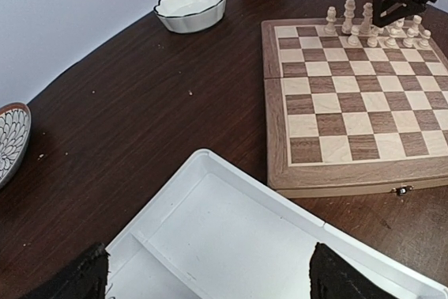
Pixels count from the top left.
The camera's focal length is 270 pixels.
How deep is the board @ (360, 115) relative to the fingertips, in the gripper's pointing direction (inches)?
6.9 in or so.
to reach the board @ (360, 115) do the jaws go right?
yes
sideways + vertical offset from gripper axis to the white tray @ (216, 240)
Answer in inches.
The gripper should go 0.3 in right and 4.2 in down.
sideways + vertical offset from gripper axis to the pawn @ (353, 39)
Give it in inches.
The in-plane displacement from the gripper axis to the pawn @ (353, 39) amounts to 7.9 in right and 2.4 in up.
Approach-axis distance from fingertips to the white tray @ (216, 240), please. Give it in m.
Roughly 0.103 m ahead of the tips.
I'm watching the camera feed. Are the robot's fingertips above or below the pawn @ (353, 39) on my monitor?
In the frame, the robot's fingertips are below the pawn @ (353, 39).
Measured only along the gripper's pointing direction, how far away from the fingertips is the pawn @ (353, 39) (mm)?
Still 281 mm.
